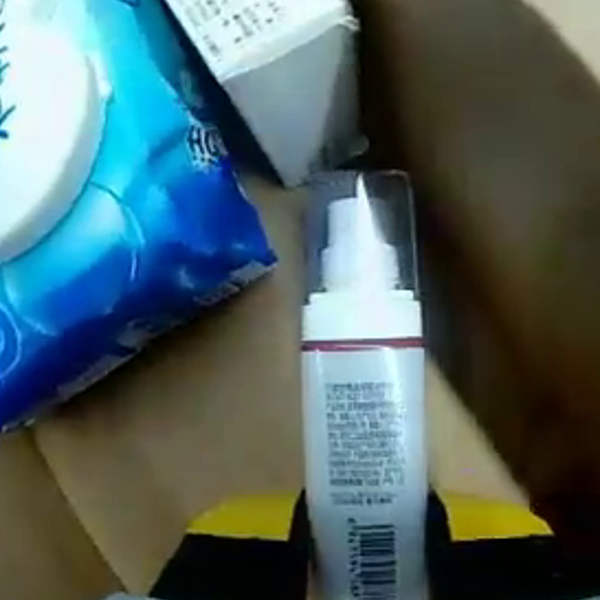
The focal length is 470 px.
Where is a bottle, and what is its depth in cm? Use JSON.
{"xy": [365, 357], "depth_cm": 9.7}
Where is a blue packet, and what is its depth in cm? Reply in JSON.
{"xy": [71, 214], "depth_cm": 7.7}
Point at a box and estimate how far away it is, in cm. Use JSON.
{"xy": [267, 23], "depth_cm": 6.9}
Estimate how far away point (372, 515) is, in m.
0.092
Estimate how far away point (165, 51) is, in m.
0.112
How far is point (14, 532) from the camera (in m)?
0.087
